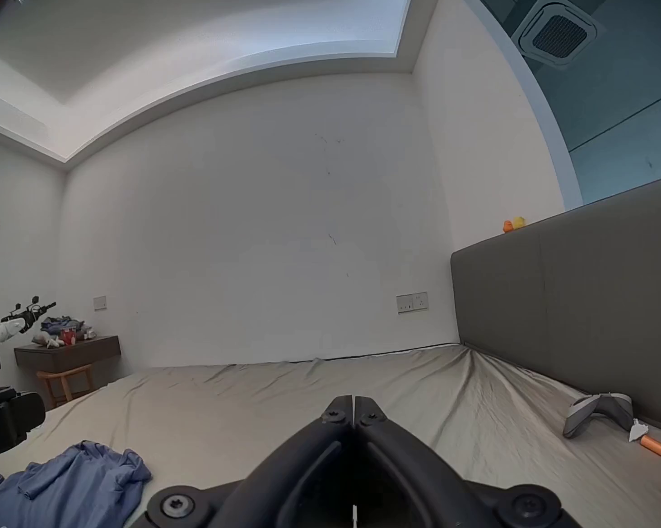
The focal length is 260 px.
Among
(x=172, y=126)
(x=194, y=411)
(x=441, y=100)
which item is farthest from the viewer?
(x=172, y=126)

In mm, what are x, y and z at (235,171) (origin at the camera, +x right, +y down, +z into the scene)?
(-582, -575, 1455)

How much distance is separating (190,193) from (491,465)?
1847mm

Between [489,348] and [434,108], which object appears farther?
[434,108]

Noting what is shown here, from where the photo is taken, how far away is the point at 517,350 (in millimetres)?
708

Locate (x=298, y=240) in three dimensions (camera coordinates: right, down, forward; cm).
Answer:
(-17.7, -13.2, 139.4)

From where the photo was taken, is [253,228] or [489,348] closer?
[489,348]

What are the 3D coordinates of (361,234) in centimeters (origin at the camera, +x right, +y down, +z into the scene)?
(16.9, -16.4, 138.4)

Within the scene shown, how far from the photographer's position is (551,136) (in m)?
0.545

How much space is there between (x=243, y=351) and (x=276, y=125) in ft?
4.543

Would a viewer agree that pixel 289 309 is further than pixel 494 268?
Yes

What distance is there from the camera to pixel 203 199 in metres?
1.445

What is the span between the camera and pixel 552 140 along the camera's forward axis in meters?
0.544

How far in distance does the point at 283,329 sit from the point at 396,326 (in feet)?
2.008

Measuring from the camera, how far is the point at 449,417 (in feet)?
1.722

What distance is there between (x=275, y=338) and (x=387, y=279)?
2.270 feet

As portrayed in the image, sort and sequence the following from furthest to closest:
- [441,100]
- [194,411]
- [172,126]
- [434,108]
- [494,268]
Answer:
1. [172,126]
2. [434,108]
3. [441,100]
4. [494,268]
5. [194,411]

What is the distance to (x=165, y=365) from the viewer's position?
1.348 metres

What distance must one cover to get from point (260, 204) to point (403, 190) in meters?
0.820

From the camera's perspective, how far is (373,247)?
137.3 cm

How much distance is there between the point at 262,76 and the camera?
1450mm

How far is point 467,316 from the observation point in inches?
44.30

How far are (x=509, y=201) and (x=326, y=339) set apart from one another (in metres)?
1.099
